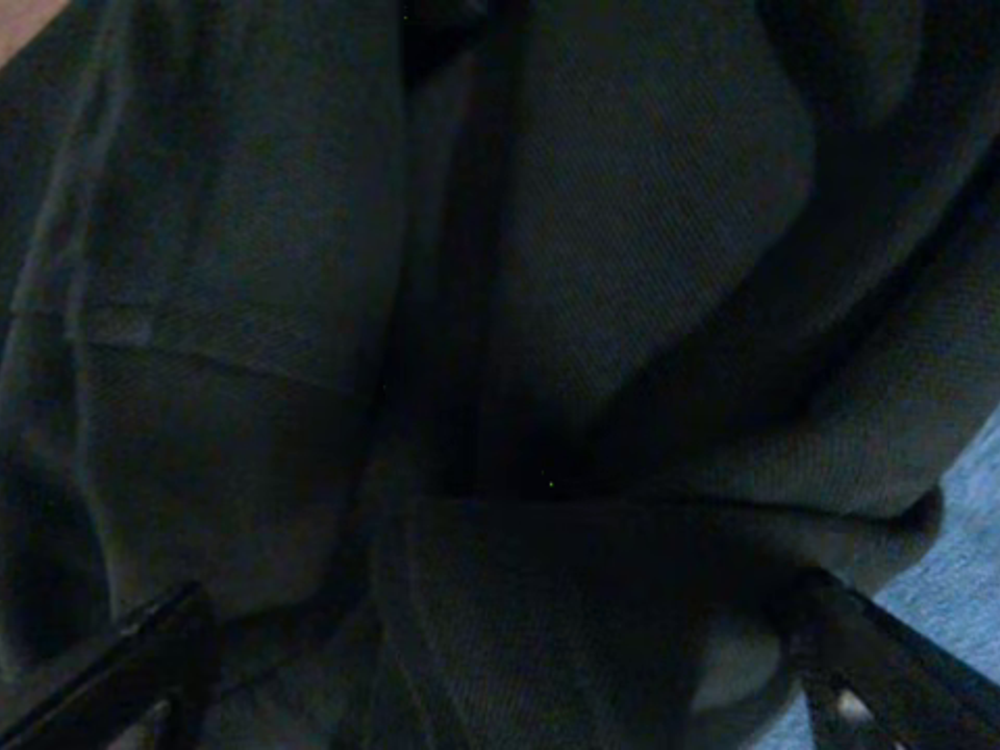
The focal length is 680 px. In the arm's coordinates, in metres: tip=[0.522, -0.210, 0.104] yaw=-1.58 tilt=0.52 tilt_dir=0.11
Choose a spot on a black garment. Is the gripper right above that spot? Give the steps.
Black garment: at (484, 340)
Where the gripper would land: (480, 621)
Offset right in the picture ≈ 0.000 m
Offset up in the picture ≈ 0.041 m
Picture right, in the arm's axes = (cos(yaw), sin(yaw)) = (cos(-1.58), sin(-1.58)) = (-0.009, -1.000)
Picture up, in the arm's axes = (-sin(yaw), cos(yaw)) = (1.000, -0.009)
Move = offset right × picture right + offset up × picture up = 0.000 × (-0.009, -1.000) + 0.041 × (1.000, -0.009) = (0.041, 0.000) m
Target = tip + move = (0.522, -0.210) + (0.041, 0.000) = (0.563, -0.210) m
Length of the move = √(0.041² + 0.000²) = 0.041 m
Lined up (within 0.02 m)? 0.041 ≥ 0.02, so no
